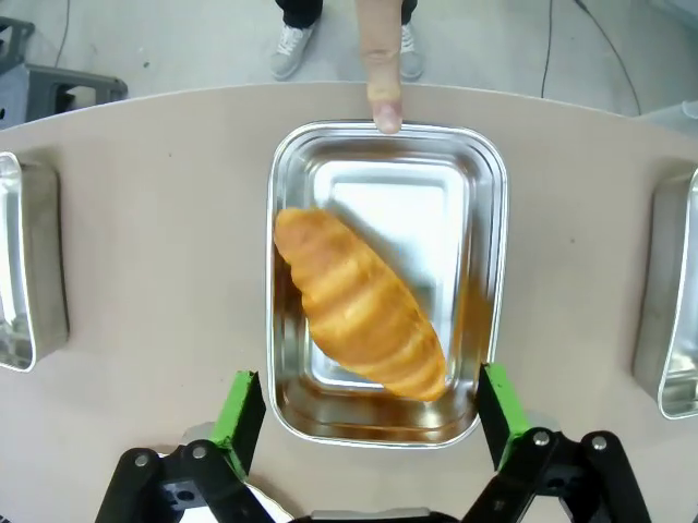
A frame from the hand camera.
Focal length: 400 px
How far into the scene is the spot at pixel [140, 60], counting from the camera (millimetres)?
about 1160 millimetres
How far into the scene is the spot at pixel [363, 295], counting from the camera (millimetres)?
about 197 millimetres
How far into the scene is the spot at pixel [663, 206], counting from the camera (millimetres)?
about 215 millimetres
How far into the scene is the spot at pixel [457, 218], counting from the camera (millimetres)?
about 245 millimetres
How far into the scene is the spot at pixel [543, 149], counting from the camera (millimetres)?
about 238 millimetres
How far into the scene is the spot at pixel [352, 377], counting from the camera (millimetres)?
about 270 millimetres
